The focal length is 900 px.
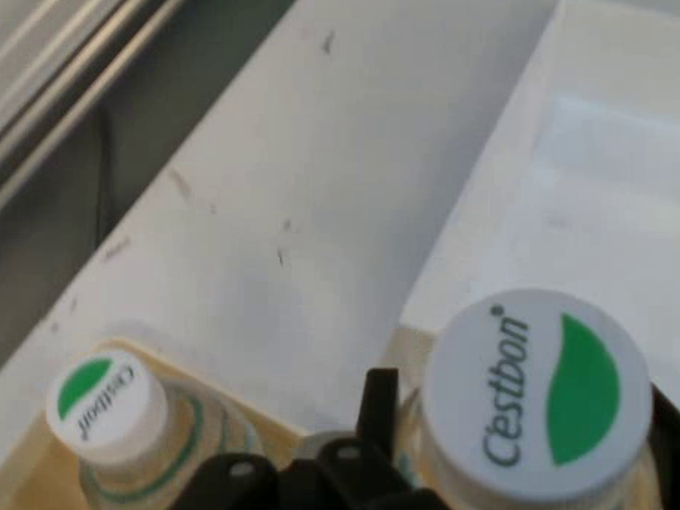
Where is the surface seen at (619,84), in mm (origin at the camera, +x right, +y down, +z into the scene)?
(151, -92, 488)

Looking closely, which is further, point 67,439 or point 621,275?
point 621,275

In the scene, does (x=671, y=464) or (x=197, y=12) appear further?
(x=197, y=12)

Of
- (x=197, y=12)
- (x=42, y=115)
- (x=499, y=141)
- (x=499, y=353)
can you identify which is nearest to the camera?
(x=499, y=353)

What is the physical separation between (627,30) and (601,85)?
0.150 feet

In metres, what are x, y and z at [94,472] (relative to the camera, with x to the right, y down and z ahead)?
(-0.075, 0.066, 0.275)

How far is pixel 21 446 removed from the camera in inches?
17.86

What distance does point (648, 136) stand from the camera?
494mm

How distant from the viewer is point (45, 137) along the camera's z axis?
2.092 feet

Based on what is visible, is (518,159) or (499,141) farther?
(518,159)

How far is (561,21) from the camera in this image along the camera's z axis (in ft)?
1.535

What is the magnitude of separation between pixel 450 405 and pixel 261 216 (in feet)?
1.245

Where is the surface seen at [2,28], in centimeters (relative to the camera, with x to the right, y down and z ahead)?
(-24.7, -16.6, 66.4)

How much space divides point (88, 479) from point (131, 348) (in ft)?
0.634

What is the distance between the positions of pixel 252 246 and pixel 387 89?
5.10 inches

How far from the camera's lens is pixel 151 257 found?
51.6 cm

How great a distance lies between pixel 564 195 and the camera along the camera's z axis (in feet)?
1.592

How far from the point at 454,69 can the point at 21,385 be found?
308 millimetres

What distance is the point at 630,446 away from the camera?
138 mm

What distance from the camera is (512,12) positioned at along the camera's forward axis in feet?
1.834

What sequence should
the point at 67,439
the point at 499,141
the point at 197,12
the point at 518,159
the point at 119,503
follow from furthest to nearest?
the point at 197,12, the point at 518,159, the point at 499,141, the point at 119,503, the point at 67,439

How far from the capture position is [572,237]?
18.57 inches

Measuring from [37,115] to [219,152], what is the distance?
15.5cm
